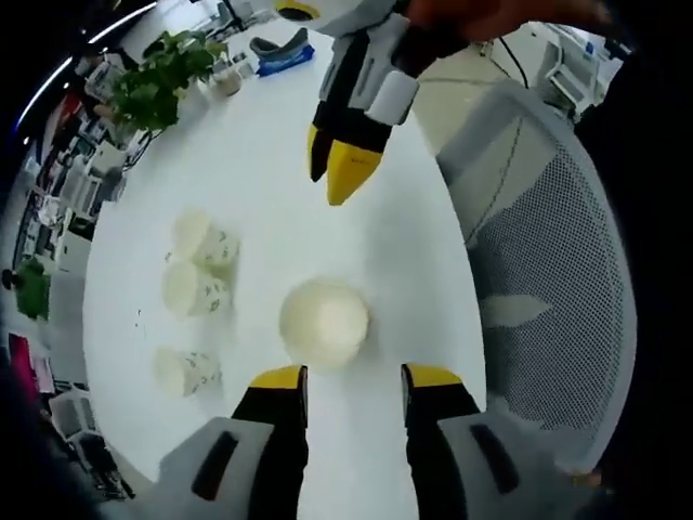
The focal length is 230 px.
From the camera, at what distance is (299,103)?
1.277ft

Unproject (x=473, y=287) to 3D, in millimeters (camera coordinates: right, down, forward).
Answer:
(149, 33, 253)

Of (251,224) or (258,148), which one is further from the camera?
(258,148)

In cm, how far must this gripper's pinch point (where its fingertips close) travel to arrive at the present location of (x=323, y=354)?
6.0

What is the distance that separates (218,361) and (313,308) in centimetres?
21.1

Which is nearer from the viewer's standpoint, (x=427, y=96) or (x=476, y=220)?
(x=476, y=220)

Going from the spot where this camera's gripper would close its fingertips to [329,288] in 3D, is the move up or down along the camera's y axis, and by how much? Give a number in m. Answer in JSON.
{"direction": "up", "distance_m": 0.028}

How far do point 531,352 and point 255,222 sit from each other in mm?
413

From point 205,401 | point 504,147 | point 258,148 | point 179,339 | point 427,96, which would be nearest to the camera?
point 504,147

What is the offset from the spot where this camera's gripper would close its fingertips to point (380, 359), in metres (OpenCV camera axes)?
(0.035, 0.062, 0.121)

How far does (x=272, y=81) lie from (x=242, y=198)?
0.395 m

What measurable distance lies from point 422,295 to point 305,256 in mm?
154

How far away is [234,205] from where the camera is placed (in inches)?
13.18

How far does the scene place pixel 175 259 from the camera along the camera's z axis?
22.8cm

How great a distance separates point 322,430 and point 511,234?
0.353m

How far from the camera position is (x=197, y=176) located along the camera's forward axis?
37.9 cm

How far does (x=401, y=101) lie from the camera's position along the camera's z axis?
0.104 metres

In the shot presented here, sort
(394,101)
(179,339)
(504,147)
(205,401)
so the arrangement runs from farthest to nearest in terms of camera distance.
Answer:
(179,339) > (205,401) > (504,147) > (394,101)

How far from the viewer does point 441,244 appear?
0.891 feet

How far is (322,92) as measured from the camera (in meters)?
0.159

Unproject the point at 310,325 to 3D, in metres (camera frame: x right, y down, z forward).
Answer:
(-0.035, 0.053, 0.181)

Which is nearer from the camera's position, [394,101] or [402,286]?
[394,101]

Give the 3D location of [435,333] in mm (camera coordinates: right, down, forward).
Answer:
(97, 84, 245)

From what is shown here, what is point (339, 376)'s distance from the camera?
0.245m

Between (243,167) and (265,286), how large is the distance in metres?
0.230

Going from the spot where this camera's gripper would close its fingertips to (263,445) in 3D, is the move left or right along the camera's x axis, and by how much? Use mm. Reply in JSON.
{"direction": "left", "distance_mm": 23}

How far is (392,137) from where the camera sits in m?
0.328
